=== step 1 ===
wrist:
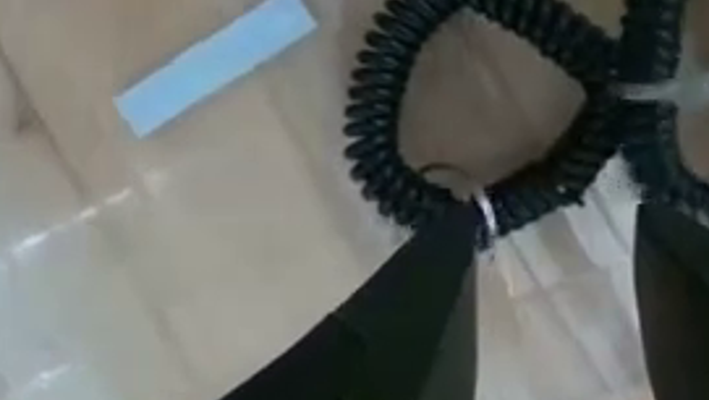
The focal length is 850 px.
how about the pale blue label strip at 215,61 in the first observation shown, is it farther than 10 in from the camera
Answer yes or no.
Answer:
No.
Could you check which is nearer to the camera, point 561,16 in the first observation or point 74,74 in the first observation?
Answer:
Point 561,16 in the first observation.
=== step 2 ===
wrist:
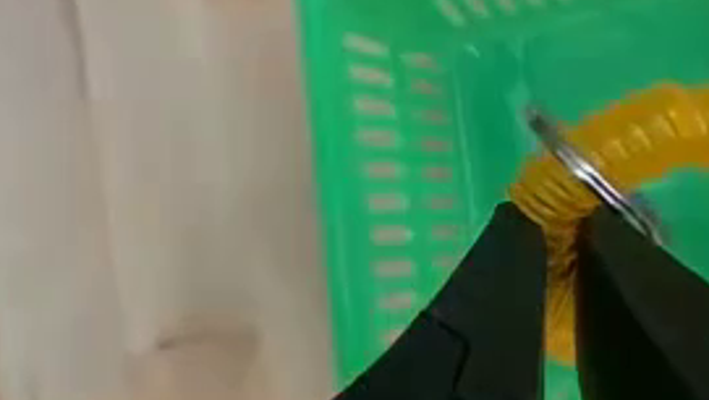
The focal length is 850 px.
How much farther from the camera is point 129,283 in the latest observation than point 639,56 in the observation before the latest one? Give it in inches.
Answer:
5.2 in.
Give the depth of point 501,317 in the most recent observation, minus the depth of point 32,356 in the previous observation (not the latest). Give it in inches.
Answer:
-5.1 in.
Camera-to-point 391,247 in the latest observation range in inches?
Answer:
7.2 in.
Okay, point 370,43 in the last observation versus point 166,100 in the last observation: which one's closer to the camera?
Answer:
Point 370,43 in the last observation.
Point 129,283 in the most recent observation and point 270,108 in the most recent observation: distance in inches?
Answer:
2.6 in.
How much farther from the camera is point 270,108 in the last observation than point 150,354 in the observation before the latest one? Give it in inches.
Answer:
1.9 in.
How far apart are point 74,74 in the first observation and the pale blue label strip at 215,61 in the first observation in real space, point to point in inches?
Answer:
1.2 in.
